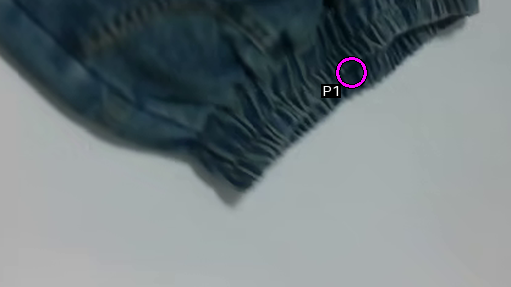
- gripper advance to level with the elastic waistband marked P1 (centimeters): 31.6
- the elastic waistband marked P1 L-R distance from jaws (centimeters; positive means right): 6.6
